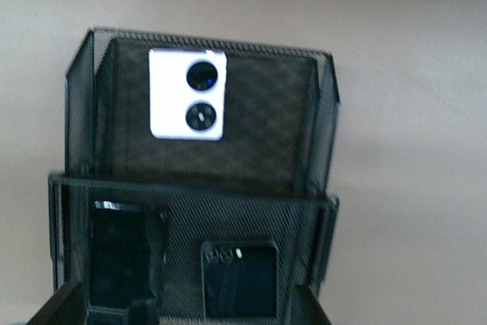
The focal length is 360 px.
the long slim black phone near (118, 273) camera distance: 433 millimeters
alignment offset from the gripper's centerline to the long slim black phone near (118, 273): 103 millimeters left and 104 millimeters down
